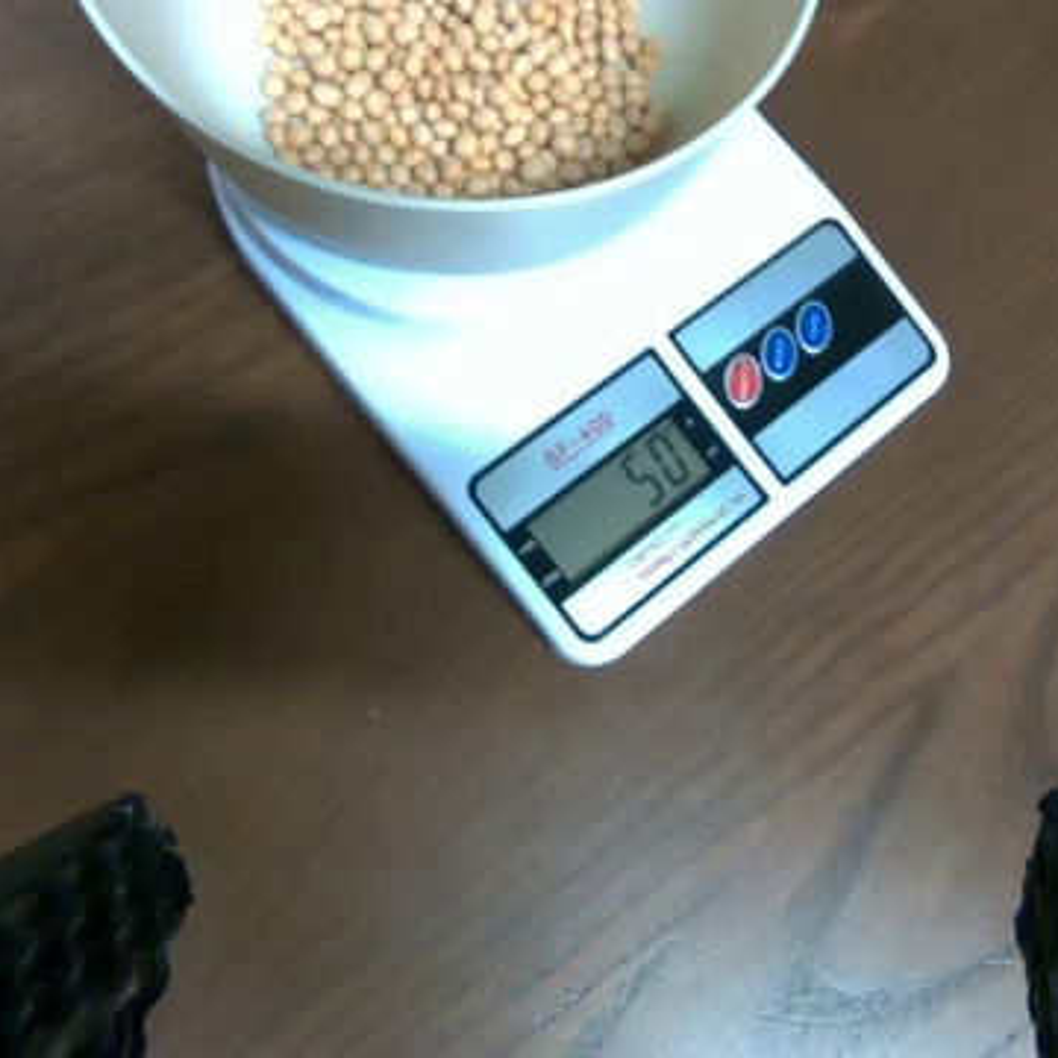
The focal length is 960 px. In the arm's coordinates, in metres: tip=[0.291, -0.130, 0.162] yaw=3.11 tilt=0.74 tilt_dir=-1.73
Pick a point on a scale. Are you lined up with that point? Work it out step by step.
Scale: at (624, 398)
Spot straight below the gripper: (527, 825)
Offset right in the image: about 0.022 m
Offset up in the image: about 0.116 m
Image right, in the arm's axes = (cos(yaw), sin(yaw)) = (cos(3.11), sin(3.11)) = (-1.000, 0.032)
Image up, in the arm's axes = (-sin(yaw), cos(yaw)) = (-0.032, -1.000)
Move = offset right * image right + offset up * image up = 0.022 * (-1.000, 0.032) + 0.116 * (-0.032, -1.000) = (-0.026, -0.115) m
Goal = tip + move = (0.291, -0.130) + (-0.026, -0.115) = (0.265, -0.245) m
Distance to move = sqrt((-0.026)^2 + (-0.115)^2) = 0.118 m
Lined up (within 0.02 m)? 0.118 >= 0.02, so no
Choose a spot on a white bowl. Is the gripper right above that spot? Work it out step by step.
White bowl: at (186, 48)
Spot straight below the gripper: (527, 825)
Offset right in the image: about -0.094 m
Offset up in the image: about 0.186 m
Image right, in the arm's axes = (cos(yaw), sin(yaw)) = (cos(3.11), sin(3.11)) = (-1.000, 0.032)
Image up, in the arm's axes = (-sin(yaw), cos(yaw)) = (-0.032, -1.000)
Move = offset right * image right + offset up * image up = -0.094 * (-1.000, 0.032) + 0.186 * (-0.032, -1.000) = (0.088, -0.189) m
Goal = tip + move = (0.291, -0.130) + (0.088, -0.189) = (0.379, -0.319) m
Distance to move = sqrt(0.088^2 + (-0.189)^2) = 0.208 m
Lined up (within 0.02 m)? 0.208 >= 0.02, so no
